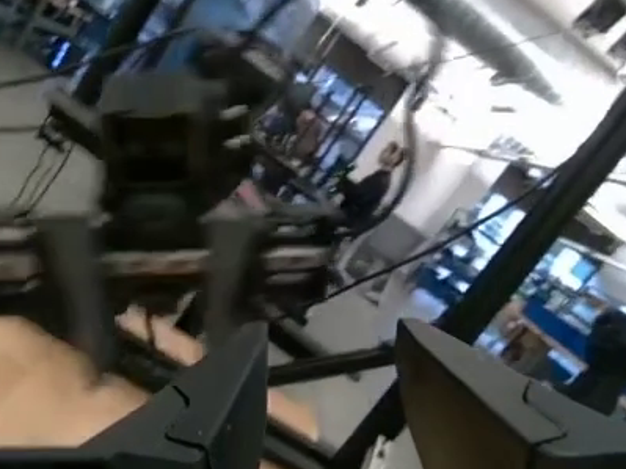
Prompt: Work out how far the surface at x=294, y=259 is from the camera's viewpoint. (Unit: cm) A rough figure will do. Answer in JSON.
Response: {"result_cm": 26}

Prompt: Is the surface at x=393, y=121 farther from the camera than the surface at x=0, y=327, or is it the other way around? Answer in JSON.
Response: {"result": "surface at x=393, y=121"}

Prompt: Say the depth of the surface at x=327, y=30. (Unit: cm) A rough figure will do. Answer in JSON.
Response: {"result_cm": 458}

Prompt: The surface at x=71, y=14 is less than 200 centimetres from camera, true? Answer in JSON.
Response: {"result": false}

Prompt: Let me know the depth of the surface at x=152, y=196. (Unit: cm) A rough figure will do. Answer in JSON.
Response: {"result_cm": 25}

Prompt: Tell me how far into the scene the surface at x=110, y=247 sits, measured from the camera. (Unit: cm) A rough figure will do. Answer in JSON.
Response: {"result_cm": 24}

Prompt: I want to know how far the surface at x=393, y=121 is from the surface at x=0, y=327. (Unit: cm) A rough figure will do. Answer in JSON.
Response: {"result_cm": 443}

Prompt: What is the Euclidean distance between the surface at x=294, y=259 and the surface at x=71, y=14? (Unit: cm) A rough figure will do. Answer in JSON.
Response: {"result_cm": 546}

